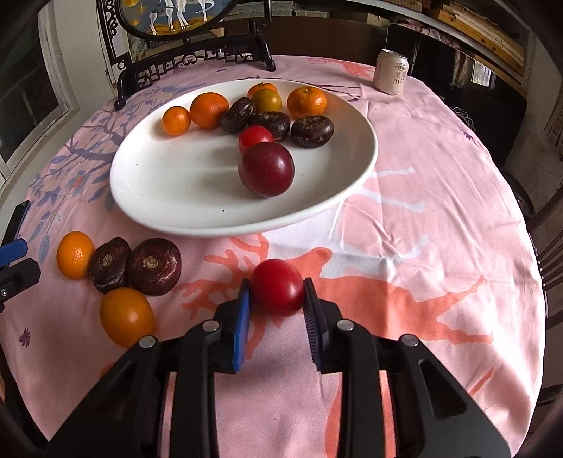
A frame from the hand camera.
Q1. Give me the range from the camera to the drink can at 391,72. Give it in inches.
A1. 11 in.

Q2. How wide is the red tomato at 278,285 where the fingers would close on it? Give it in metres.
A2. 0.03 m.

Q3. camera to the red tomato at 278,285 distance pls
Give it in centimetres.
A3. 11 cm.

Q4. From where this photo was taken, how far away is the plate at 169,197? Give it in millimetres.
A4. 162 mm.

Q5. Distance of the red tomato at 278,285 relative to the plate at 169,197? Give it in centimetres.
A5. 12 cm.

